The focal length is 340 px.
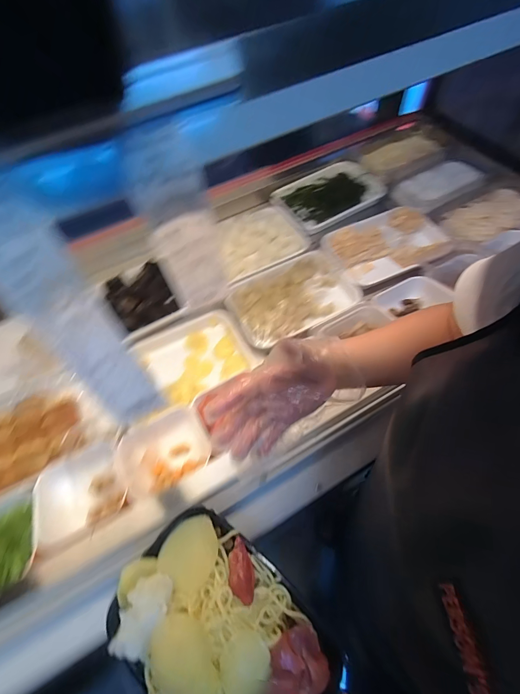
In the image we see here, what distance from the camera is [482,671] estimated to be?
209 millimetres

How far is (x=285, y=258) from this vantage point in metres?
0.859

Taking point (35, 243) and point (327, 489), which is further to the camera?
point (327, 489)

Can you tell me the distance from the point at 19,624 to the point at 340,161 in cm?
122.5

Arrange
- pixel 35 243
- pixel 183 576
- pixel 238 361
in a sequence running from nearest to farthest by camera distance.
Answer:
pixel 35 243 → pixel 183 576 → pixel 238 361

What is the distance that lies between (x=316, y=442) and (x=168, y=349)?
0.442 meters

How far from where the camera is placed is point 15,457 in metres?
0.646

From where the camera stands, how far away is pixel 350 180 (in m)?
1.021

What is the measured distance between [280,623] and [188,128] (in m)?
0.422

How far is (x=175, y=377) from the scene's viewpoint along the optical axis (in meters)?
0.816

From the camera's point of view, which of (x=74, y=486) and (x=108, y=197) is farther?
(x=74, y=486)

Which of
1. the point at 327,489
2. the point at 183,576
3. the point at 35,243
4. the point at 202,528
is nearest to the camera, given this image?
the point at 35,243

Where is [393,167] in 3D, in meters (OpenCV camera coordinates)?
(0.399, -0.538, 1.016)

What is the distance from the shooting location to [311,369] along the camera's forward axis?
1.243ft

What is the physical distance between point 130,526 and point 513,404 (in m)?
0.499

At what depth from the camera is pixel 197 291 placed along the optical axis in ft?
1.146

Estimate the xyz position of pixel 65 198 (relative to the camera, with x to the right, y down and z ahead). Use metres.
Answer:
(-0.137, -0.105, 0.239)

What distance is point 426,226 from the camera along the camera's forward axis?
0.900 meters

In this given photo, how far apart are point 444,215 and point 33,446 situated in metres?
1.115

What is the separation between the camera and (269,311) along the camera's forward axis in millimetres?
766

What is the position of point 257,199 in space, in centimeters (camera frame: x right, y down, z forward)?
(-0.8, -45.1, 104.0)

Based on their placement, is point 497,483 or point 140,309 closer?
point 497,483

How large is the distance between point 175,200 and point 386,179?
0.942 metres
